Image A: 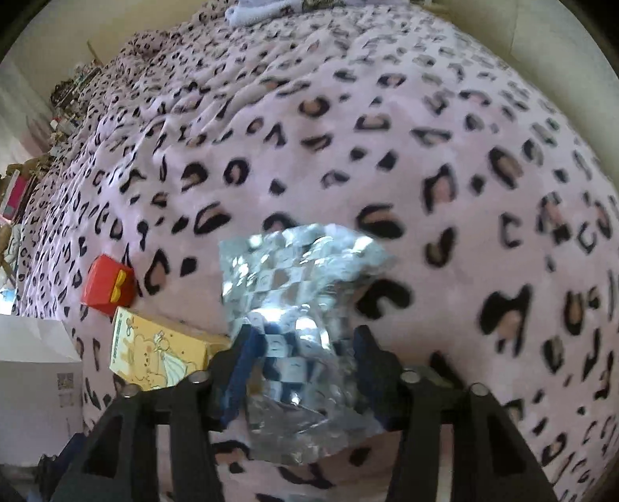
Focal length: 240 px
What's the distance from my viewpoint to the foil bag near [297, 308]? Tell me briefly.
Looks like 0.101 meters.
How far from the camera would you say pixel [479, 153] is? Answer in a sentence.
That's 0.145 meters.
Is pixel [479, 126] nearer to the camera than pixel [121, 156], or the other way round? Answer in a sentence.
That's pixel [479, 126].
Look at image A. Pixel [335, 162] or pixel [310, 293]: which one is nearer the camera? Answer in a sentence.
Pretty sure it's pixel [310, 293].
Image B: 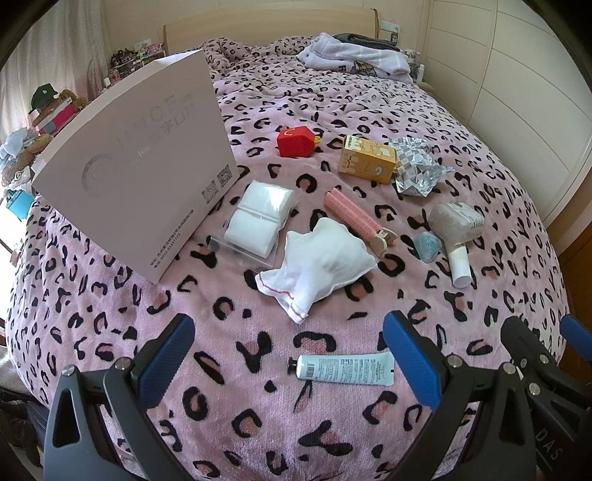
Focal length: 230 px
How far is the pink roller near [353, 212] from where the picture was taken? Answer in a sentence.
It's roughly 0.276 meters from the lens.
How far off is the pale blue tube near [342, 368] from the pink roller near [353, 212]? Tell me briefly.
roughly 0.182 meters
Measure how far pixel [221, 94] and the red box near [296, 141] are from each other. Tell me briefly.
Roughly 0.439 meters in a straight line.
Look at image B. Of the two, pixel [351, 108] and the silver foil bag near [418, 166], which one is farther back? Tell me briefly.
Pixel [351, 108].
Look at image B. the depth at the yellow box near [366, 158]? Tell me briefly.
Close to 0.295 meters.
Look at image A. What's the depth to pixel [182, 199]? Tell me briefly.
Roughly 0.205 meters.
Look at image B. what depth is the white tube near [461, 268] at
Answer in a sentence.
That's 0.237 meters.
